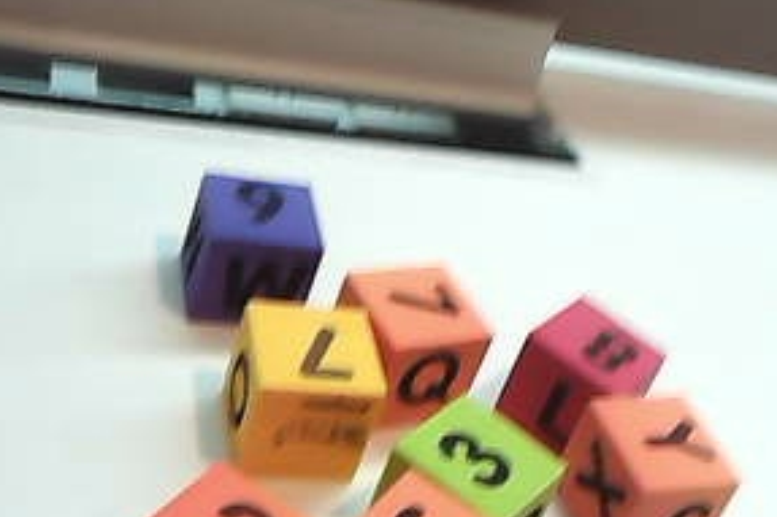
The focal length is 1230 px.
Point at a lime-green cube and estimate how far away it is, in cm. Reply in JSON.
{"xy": [469, 445], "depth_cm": 47.1}
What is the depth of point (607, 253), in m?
0.72
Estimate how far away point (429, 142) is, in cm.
76.1
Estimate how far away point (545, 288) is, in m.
0.67
